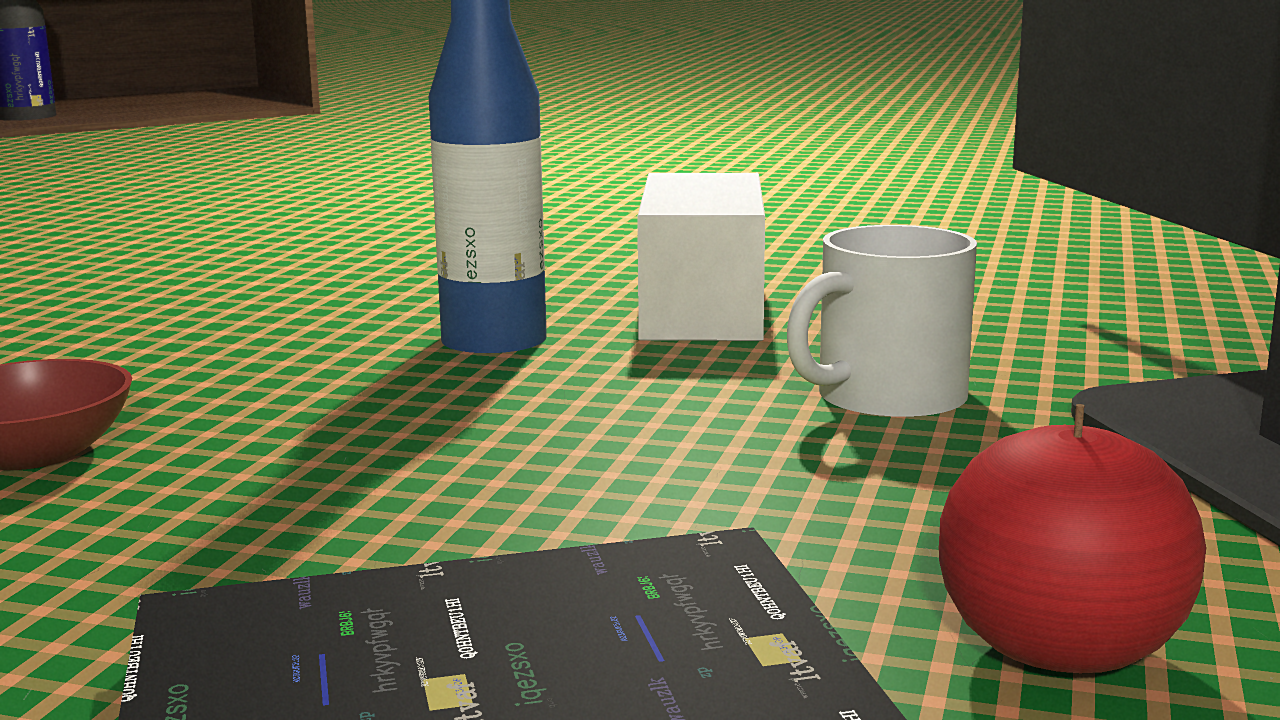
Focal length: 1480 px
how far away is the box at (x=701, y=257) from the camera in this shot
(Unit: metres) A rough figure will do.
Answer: 0.82
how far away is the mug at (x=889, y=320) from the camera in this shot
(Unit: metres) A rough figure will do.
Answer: 0.70
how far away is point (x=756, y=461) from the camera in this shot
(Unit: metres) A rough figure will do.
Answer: 0.65
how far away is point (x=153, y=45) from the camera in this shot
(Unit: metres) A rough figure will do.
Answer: 1.90
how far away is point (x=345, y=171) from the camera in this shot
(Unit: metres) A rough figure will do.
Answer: 1.38
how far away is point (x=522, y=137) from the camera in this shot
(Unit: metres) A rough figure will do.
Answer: 0.79
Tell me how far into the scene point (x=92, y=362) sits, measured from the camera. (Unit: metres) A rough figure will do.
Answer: 0.70
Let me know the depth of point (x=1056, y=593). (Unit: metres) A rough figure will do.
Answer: 0.44
